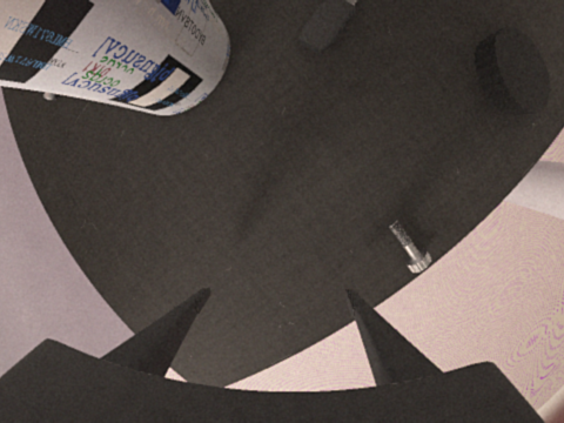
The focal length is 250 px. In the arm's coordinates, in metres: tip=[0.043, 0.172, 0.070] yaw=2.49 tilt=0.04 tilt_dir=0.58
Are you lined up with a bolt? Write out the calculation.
Bolt: at (416, 256)
Going straight down, the gripper lands at: (279, 275)
Error right in the image ≈ 0.077 m
Error up in the image ≈ 0.015 m
Image right, in the arm's axes = (cos(yaw), sin(yaw)) = (cos(2.49), sin(2.49)) = (-0.795, 0.606)
Image up, in the arm's axes = (-sin(yaw), cos(yaw)) = (-0.606, -0.795)
Move = error right × image right + error up × image up = 0.077 × (-0.795, 0.606) + 0.015 × (-0.606, -0.795) = (-0.070, 0.035) m
Goal = tip + move = (0.043, 0.172) + (-0.070, 0.035) = (-0.027, 0.207) m
Length of the move = √((-0.070)² + 0.035²) = 0.078 m
Lined up (within 0.02 m)? 0.078 ≥ 0.02, so no
